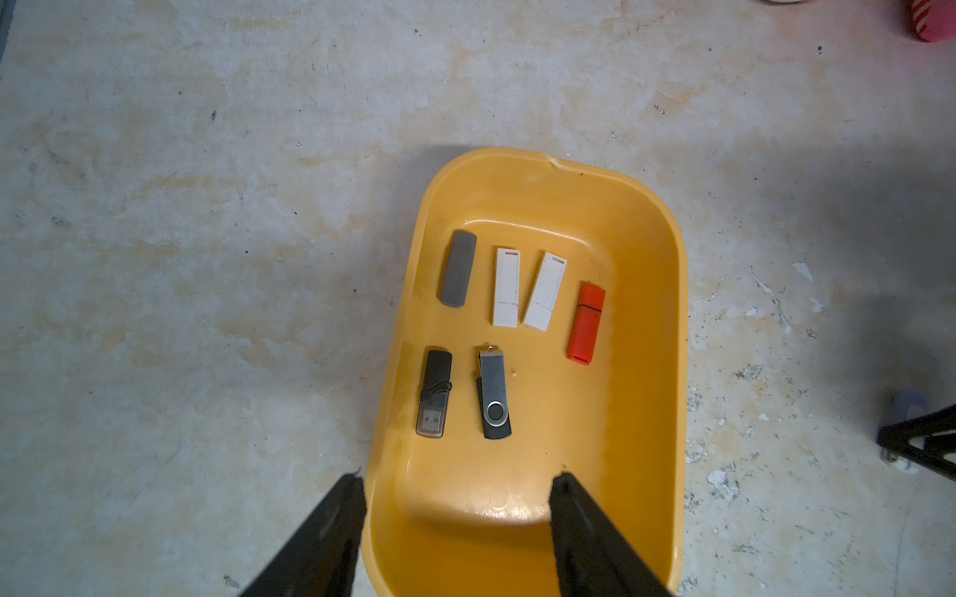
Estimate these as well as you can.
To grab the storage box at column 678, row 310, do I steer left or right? Right.
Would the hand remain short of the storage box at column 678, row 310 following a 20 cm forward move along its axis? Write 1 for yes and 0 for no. 0
